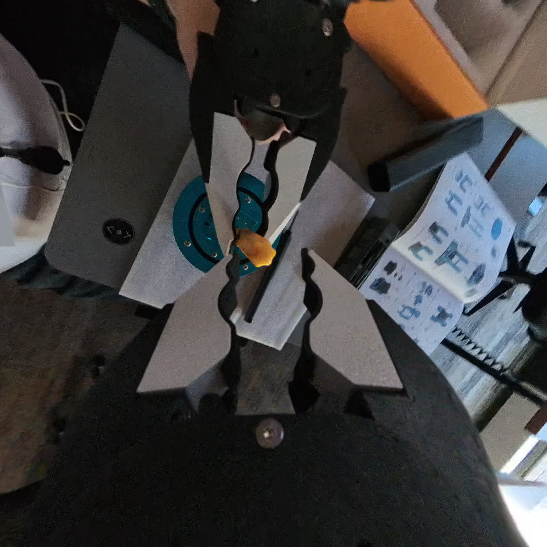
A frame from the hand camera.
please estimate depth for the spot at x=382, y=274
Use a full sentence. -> Along the camera's viewing axis, the spot at x=382, y=274 is 17.5in out.
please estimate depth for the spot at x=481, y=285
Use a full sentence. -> Along the camera's viewing axis, the spot at x=481, y=285 is 19.7in out.
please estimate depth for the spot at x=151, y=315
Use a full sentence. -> Along the camera's viewing axis, the spot at x=151, y=315 is 40.7in out.
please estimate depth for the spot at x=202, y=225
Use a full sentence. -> Along the camera's viewing axis, the spot at x=202, y=225 is 9.9in out.
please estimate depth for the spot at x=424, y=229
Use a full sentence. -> Along the camera's viewing axis, the spot at x=424, y=229 is 16.2in out.
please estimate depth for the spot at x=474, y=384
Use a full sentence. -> Along the camera's viewing axis, the spot at x=474, y=384 is 83.3in out.
